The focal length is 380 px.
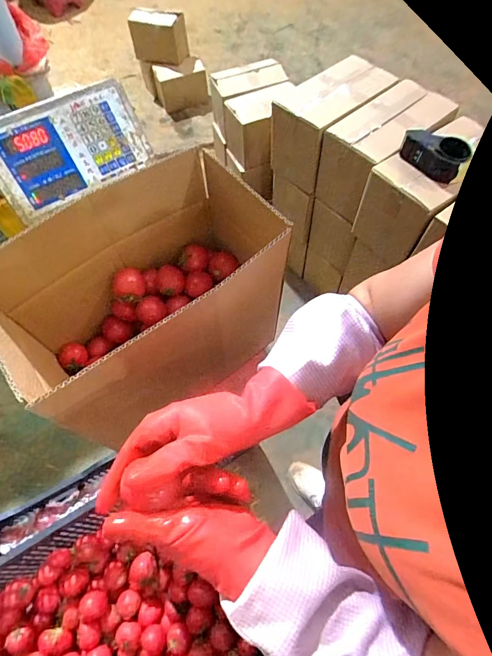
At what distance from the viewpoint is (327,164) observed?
106.0 cm

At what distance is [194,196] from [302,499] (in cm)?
93.5

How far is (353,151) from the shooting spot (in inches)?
39.50

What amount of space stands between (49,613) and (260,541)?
0.680 meters

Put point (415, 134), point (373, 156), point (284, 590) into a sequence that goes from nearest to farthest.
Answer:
point (284, 590)
point (415, 134)
point (373, 156)

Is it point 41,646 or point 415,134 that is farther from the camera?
point 415,134

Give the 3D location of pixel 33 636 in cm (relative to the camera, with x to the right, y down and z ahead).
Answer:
(-38.8, 56.2, 69.1)

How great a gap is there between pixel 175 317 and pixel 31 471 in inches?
44.51

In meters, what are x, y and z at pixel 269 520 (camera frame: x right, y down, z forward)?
(0.068, 0.554, 1.089)

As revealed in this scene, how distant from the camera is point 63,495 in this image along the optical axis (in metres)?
0.937

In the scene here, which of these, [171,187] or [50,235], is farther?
[171,187]

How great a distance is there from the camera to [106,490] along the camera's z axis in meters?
0.319

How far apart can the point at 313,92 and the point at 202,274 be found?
30.90 inches

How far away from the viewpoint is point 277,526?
1087 mm

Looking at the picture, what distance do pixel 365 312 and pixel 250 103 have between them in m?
1.136

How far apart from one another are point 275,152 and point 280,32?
1679mm

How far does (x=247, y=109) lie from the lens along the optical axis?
1.244 m

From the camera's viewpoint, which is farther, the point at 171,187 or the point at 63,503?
the point at 63,503

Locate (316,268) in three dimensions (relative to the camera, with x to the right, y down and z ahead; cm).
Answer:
(24.9, -20.9, 134.3)

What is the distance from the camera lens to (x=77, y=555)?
75.1 cm

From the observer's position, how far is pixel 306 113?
3.663ft

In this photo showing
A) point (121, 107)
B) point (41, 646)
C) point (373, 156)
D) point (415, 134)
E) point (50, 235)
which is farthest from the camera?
point (373, 156)

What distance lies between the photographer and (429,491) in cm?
24.7
